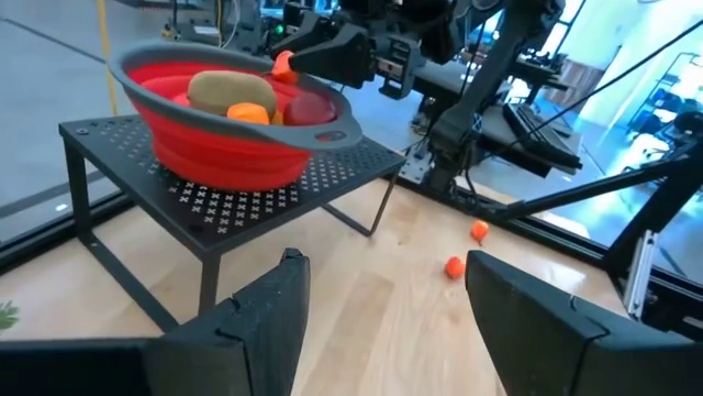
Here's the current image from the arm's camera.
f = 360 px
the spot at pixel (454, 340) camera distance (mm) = 425
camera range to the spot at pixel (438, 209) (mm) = 702
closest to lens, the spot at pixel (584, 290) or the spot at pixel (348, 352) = spot at pixel (348, 352)
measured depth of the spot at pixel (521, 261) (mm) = 626
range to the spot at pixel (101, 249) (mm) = 386
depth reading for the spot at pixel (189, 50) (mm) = 362
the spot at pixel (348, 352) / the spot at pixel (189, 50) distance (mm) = 352
